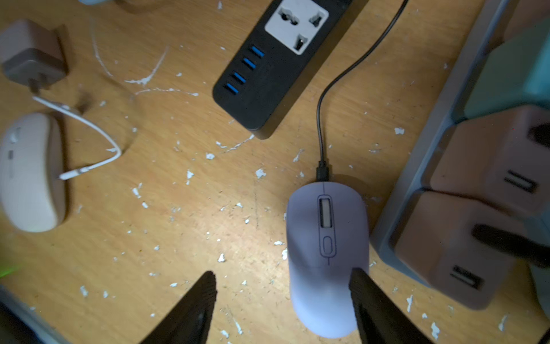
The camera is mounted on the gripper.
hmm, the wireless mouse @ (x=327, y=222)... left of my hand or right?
right
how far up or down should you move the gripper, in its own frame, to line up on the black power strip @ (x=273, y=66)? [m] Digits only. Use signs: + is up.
0.088
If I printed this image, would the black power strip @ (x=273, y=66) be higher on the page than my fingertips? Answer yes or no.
Yes
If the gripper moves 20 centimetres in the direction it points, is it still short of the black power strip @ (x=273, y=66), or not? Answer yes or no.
No
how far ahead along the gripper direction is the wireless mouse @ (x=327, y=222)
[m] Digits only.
0.040
